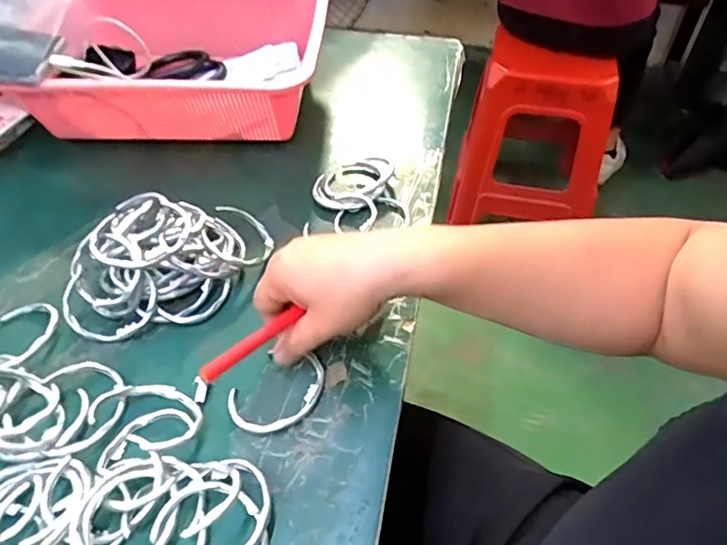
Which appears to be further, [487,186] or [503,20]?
[487,186]

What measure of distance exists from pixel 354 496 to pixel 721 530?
0.687 feet

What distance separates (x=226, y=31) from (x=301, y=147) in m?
0.189

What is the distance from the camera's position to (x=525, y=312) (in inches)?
13.86

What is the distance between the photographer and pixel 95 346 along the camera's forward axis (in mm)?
402

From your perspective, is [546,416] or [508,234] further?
[546,416]

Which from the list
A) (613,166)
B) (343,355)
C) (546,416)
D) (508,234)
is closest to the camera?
(508,234)

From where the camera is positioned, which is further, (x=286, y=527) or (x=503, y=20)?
(x=503, y=20)

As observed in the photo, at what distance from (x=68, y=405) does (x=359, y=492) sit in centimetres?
20.4

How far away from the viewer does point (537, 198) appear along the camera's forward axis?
133.1cm

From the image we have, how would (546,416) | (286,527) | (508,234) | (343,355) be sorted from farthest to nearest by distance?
1. (546,416)
2. (343,355)
3. (508,234)
4. (286,527)

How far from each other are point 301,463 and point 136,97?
0.373 m

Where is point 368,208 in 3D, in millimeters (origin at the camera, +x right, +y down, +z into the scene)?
(5, -56, 472)

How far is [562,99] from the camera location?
1165mm

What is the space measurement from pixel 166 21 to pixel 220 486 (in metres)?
0.545

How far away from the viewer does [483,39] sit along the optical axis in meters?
2.149

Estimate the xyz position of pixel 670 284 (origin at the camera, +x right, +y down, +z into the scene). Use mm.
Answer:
(177, 7, 293)

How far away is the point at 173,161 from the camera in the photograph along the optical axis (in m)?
0.544

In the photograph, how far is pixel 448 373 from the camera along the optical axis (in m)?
1.175

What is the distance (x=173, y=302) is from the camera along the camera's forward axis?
1.389 feet

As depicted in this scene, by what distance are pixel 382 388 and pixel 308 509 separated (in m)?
0.091

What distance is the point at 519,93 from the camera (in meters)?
1.188

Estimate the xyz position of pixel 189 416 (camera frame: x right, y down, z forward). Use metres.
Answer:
(-0.112, 0.094, 0.353)
